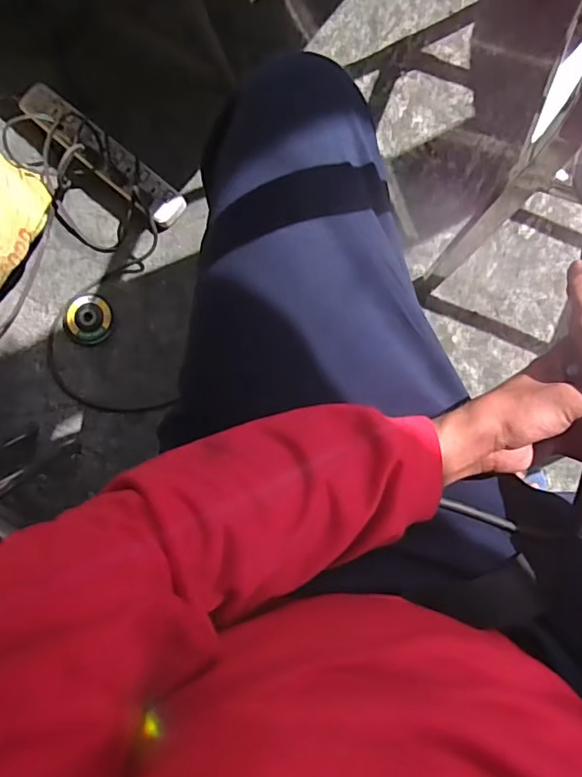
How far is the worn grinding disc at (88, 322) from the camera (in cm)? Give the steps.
Edges: (89, 292), (89, 346)
Actual size ≈ 9.2 cm
Size in pixels = 346 − 292 = 54 px
Focal length ≈ 540 px
Depth = focal length × actual size ÷ size in pixels = 540 × 9.2 ÷ 54 = 92.0 cm
